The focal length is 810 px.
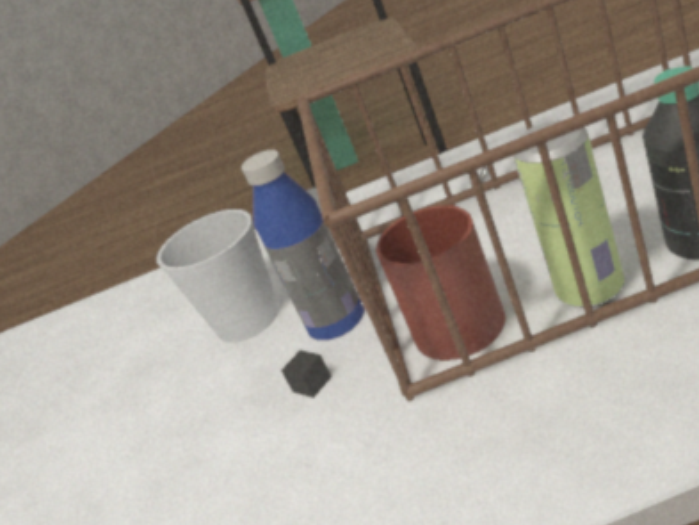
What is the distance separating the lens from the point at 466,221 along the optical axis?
596 millimetres

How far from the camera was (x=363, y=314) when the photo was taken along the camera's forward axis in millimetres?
695

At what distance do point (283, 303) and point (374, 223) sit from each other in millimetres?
130

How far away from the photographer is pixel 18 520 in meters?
0.645

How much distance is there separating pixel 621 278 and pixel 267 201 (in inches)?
10.69

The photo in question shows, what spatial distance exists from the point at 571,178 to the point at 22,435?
0.521 metres

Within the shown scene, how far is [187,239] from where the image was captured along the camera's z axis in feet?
2.444

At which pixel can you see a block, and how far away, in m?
(306, 374), 0.622 m

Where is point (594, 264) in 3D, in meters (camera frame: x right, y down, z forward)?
(0.175, 0.001, 0.570)

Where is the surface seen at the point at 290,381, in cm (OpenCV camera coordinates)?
(-4.4, 9.0, 63.5)

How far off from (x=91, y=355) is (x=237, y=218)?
0.210m

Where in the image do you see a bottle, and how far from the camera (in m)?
[680, 180], 0.556 m

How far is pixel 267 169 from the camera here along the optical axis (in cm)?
61.3

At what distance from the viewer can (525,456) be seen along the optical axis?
1.664ft

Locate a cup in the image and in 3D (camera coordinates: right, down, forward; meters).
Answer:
(223, 278), at (-0.104, 0.012, 0.687)

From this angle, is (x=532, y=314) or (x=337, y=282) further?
(x=337, y=282)

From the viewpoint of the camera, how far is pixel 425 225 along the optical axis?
0.624 m

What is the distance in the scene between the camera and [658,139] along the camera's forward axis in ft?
1.813

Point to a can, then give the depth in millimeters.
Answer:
(580, 218), 549 millimeters
